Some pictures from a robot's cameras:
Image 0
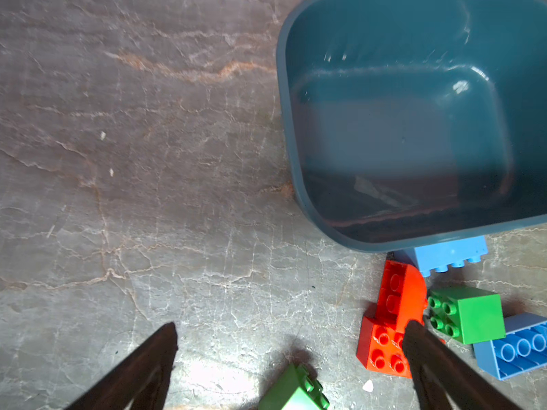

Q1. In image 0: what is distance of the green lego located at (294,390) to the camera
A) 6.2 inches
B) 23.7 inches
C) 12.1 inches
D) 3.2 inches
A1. A

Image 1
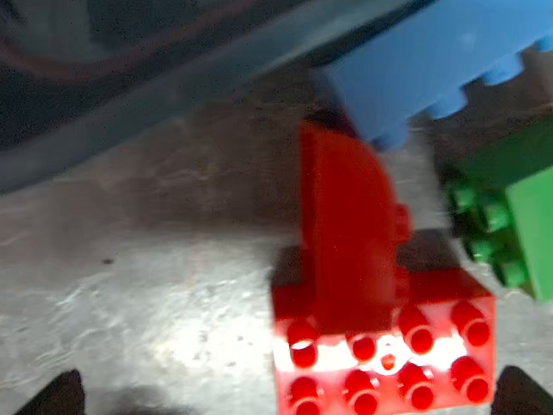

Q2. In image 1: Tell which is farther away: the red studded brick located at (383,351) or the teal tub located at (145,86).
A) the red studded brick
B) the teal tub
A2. A

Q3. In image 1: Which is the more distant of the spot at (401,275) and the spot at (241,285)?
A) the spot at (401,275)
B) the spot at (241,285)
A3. B

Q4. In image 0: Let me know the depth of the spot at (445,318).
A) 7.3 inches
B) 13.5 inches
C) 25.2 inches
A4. A

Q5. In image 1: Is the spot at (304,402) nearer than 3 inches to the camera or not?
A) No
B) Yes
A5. A

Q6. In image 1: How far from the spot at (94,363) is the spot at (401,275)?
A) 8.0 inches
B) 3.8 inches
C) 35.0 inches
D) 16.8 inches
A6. B

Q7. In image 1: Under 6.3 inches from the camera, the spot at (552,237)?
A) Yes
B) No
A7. A

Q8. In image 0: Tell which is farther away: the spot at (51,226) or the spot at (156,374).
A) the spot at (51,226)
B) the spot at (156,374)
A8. A

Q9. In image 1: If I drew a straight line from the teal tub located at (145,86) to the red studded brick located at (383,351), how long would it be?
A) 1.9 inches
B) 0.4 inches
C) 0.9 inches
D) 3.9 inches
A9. D

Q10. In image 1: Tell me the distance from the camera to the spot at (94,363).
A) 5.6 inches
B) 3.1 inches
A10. A

